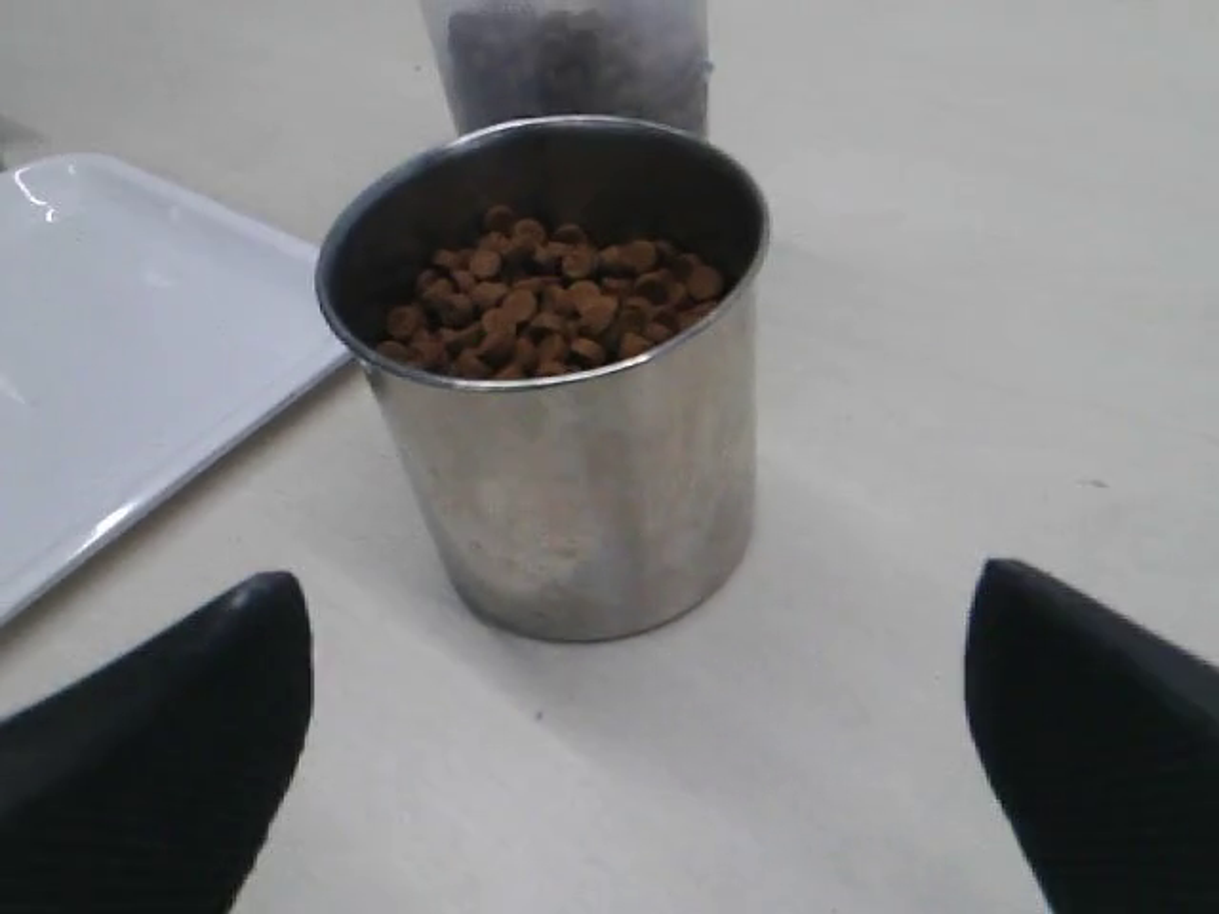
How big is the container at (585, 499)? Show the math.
Real span ≈ 10.9 cm
Edges: (522, 632), (549, 119)
Span in pixels = sqrt((549 - 522)^2 + (632 - 119)^2) = 514 px
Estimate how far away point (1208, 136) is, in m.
0.324
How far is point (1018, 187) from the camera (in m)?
0.310
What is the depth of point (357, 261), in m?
0.184
